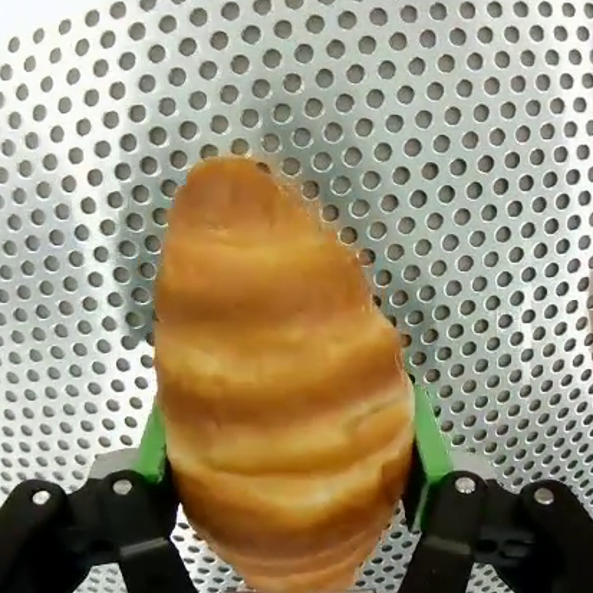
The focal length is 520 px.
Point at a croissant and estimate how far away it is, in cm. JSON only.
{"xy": [285, 398], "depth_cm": 9.7}
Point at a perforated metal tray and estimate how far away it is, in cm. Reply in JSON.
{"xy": [488, 88], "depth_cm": 12.9}
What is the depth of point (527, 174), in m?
0.136
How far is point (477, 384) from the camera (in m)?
0.157
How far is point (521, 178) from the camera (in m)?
0.137
